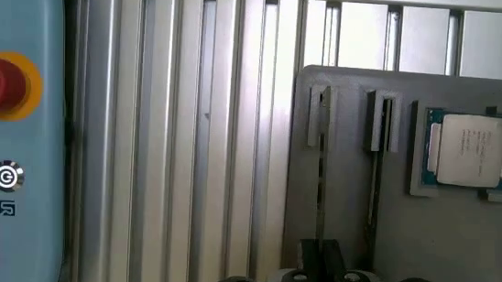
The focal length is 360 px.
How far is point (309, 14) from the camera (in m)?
0.235
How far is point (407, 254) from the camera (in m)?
0.226
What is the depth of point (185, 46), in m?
0.238
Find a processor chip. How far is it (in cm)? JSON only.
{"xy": [467, 154], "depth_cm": 21.0}
